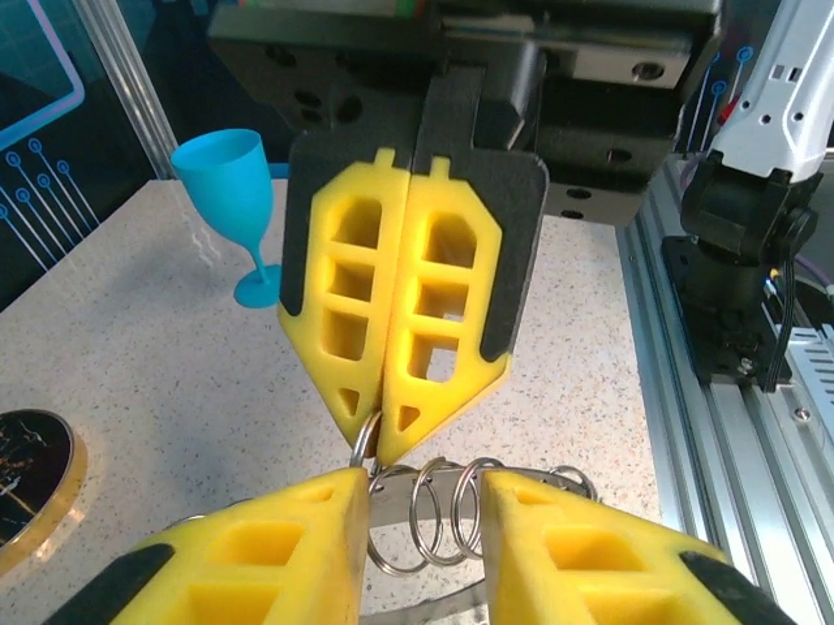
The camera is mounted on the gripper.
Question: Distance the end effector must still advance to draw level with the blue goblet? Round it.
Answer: 37 cm

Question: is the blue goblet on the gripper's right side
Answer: No

